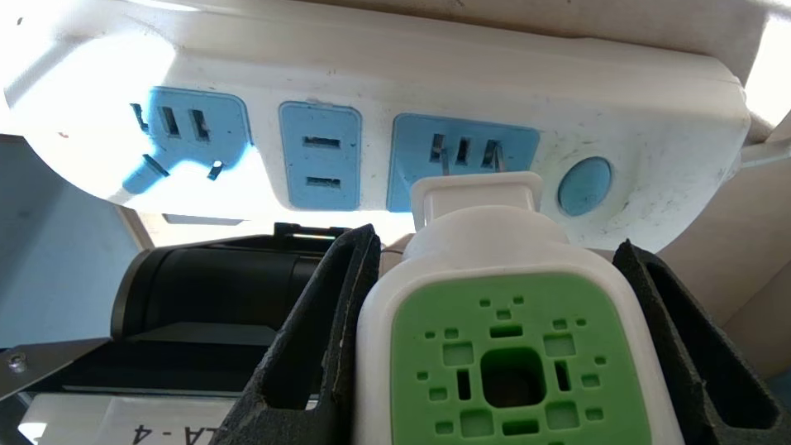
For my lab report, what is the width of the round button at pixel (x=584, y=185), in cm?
2.3 centimeters.

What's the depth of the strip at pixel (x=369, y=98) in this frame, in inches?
6.0 inches.

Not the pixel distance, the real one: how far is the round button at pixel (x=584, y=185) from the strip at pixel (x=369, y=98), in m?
0.077 meters.

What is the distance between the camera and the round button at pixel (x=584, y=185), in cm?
18.1 centimeters.

